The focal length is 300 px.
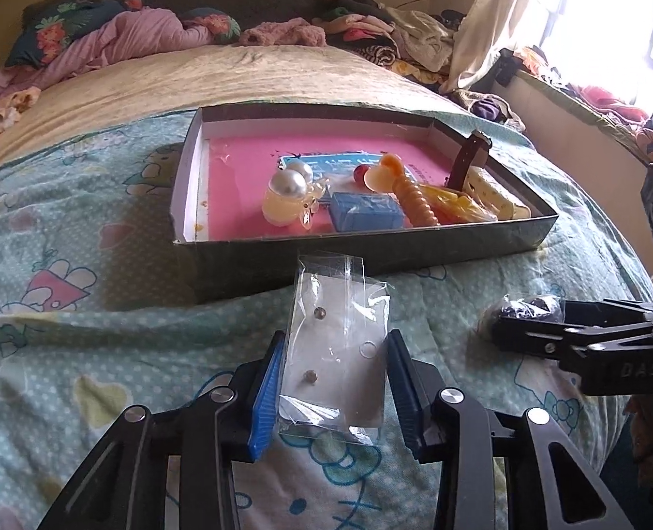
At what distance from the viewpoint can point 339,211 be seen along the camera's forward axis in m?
0.172

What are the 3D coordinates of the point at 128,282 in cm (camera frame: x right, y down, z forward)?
(-11.4, 1.0, 14.4)

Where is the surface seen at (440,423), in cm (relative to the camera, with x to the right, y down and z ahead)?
(3.0, 4.2, 6.7)

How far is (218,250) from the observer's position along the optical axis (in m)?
0.124

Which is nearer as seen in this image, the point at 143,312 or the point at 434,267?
the point at 143,312

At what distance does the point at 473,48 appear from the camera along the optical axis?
1244mm

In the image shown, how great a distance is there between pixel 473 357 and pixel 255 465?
13.1 cm

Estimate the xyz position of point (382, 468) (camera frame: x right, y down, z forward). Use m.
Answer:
(0.023, 0.087, 0.104)

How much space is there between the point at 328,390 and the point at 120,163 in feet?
0.906

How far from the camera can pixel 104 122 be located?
31.2 centimetres

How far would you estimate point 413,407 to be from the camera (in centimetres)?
7.3

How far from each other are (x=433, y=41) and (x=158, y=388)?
192.6cm

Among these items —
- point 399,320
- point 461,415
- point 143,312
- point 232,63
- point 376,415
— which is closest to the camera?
point 461,415

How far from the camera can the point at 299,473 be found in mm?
99

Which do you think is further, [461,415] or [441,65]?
[441,65]

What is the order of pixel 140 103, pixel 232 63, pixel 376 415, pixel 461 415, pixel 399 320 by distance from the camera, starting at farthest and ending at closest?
1. pixel 232 63
2. pixel 140 103
3. pixel 399 320
4. pixel 376 415
5. pixel 461 415

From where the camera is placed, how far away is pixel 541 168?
0.417m

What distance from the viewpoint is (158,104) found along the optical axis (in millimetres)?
367

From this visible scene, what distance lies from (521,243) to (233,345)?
0.231 metres

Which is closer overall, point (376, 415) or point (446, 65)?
point (376, 415)

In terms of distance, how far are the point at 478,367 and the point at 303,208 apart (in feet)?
0.473

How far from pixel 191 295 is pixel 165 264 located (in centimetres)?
3.4

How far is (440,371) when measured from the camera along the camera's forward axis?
0.144 metres
